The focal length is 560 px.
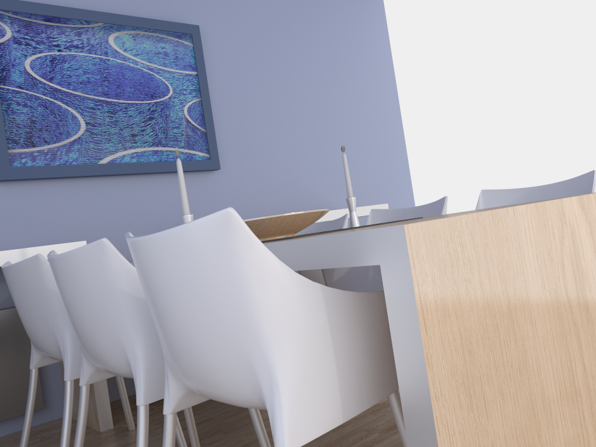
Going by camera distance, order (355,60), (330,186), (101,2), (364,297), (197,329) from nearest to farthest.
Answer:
(197,329), (364,297), (101,2), (330,186), (355,60)

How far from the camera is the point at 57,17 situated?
2903mm

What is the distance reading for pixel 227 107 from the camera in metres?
3.61

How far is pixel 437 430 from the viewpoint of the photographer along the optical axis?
967mm

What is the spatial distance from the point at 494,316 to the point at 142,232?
2395 mm

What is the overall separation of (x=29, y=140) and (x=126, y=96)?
59cm

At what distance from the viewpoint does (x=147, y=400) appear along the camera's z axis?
1.39 m

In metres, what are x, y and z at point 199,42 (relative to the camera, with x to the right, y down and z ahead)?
(-0.61, -1.12, 3.45)

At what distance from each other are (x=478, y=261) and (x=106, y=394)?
1.94 metres

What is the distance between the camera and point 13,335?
2593mm

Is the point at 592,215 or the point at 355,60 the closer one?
the point at 592,215

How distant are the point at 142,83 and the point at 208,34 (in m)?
0.66

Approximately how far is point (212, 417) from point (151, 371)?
3.59ft

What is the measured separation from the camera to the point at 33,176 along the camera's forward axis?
2737 millimetres

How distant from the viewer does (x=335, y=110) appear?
4246mm

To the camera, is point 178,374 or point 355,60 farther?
point 355,60

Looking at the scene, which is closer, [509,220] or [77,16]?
[509,220]

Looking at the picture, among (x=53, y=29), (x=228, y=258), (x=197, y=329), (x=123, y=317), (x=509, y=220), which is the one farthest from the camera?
(x=53, y=29)

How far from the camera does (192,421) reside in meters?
1.94

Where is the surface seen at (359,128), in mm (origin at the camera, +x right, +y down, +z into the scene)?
(479, -746, 4395)

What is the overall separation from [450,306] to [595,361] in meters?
0.59

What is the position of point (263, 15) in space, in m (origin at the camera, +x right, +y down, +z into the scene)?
(-0.24, -1.45, 3.90)

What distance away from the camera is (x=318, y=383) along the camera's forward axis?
39.8 inches
